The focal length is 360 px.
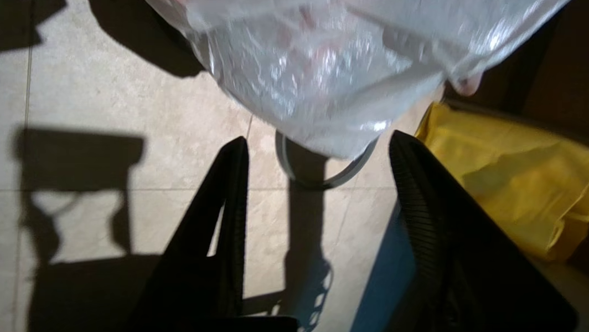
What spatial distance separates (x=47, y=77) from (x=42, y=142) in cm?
7.9

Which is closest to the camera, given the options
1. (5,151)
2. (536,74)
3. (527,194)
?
(5,151)

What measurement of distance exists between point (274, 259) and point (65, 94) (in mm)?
477

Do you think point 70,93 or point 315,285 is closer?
point 70,93

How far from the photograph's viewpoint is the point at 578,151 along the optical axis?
64.2 cm

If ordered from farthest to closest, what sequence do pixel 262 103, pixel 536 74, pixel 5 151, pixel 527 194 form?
pixel 536 74, pixel 527 194, pixel 5 151, pixel 262 103

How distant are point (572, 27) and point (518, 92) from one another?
0.629 ft

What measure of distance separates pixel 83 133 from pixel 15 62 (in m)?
0.11

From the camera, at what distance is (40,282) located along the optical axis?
1.602ft

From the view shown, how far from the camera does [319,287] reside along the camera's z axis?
853mm

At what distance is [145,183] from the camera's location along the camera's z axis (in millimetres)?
525

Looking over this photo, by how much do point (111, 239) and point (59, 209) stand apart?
8.7 cm

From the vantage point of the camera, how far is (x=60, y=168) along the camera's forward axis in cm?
45.3

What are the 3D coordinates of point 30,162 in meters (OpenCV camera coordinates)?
(-0.325, -0.004, 0.431)

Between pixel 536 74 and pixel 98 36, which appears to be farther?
pixel 536 74

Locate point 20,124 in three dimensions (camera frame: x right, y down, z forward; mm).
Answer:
(-322, -49, 411)

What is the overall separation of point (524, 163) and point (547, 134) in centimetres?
7.0

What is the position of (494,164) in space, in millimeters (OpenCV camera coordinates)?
(426, -2, 774)

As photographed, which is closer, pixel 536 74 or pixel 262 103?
pixel 262 103

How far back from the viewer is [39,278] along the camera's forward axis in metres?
0.49

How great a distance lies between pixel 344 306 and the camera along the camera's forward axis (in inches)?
37.08

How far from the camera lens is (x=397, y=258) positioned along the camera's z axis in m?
1.01

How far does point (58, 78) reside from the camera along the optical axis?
41.5 centimetres
